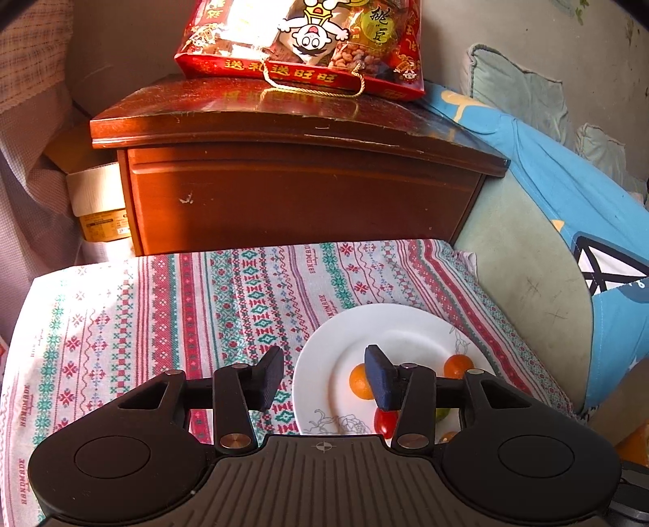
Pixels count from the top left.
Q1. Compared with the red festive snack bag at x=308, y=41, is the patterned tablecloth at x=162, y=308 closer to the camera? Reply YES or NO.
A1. YES

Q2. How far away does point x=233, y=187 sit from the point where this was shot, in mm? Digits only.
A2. 284

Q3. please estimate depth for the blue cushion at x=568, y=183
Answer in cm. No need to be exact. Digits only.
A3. 25

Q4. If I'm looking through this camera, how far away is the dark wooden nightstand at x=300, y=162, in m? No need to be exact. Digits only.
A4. 0.28

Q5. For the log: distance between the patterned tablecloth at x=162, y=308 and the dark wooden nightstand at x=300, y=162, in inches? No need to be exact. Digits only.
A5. 8

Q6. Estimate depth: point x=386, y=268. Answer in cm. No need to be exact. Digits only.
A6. 36

